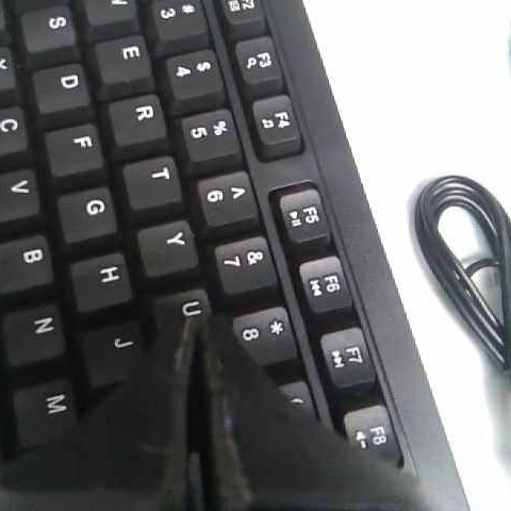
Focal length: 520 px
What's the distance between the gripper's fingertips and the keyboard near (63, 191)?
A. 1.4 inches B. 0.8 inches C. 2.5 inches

C

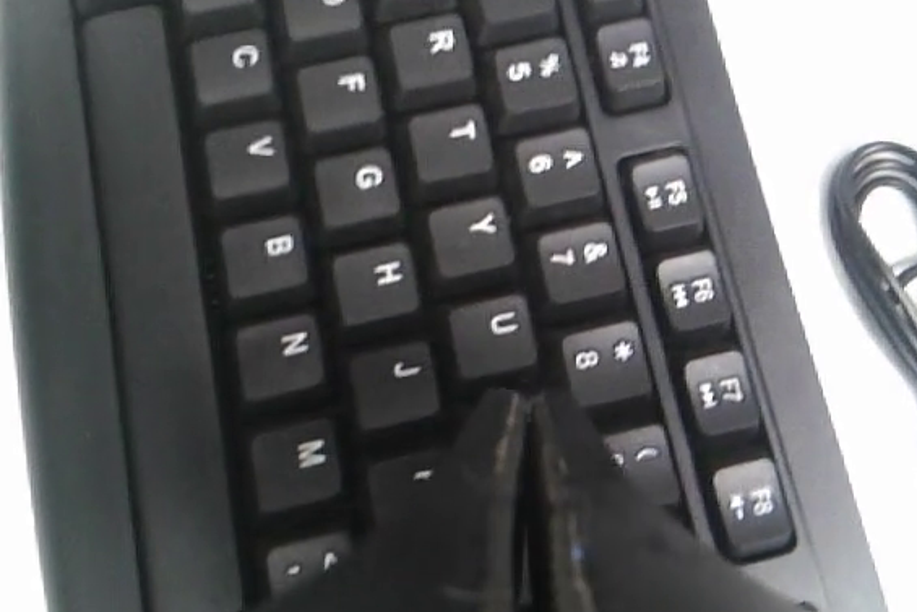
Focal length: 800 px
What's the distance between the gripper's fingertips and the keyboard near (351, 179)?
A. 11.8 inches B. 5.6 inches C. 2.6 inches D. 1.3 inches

C

